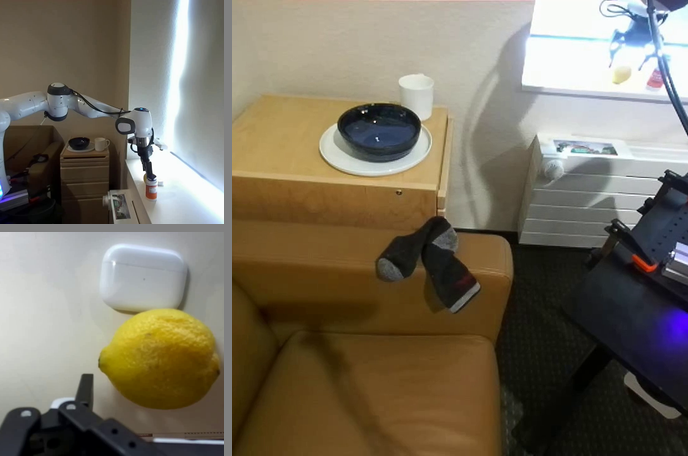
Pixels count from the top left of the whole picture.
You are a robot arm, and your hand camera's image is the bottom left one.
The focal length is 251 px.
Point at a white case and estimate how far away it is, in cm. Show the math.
Pixel: (142, 281)
Opposite edges: (100, 274), (187, 285)
Span in the image = √((187 - 100)² + (285 - 274)²) = 88 px
True span ≈ 6.2 cm
Distance from the camera = focal length · true span / span in the image = 251 · 6.2 / 88 = 17.7 cm
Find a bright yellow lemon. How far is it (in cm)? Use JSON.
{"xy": [161, 360], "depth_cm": 14.4}
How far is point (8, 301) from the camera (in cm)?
19.3
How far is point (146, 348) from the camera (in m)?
0.14
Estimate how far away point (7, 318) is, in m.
0.20
